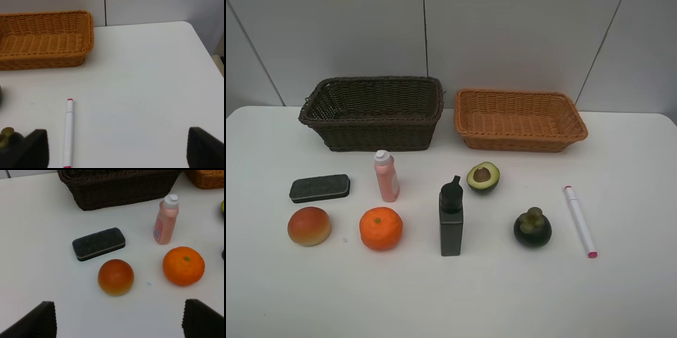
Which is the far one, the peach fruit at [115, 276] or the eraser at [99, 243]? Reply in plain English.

It's the eraser.

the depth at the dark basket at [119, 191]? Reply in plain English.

Roughly 0.474 m from the viewpoint.

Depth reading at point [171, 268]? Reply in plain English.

It's about 0.359 m away.

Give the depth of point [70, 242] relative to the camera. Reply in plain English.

It's 0.444 m away.

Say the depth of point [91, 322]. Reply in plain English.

About 0.337 m from the camera.

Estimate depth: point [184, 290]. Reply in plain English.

Roughly 0.376 m.

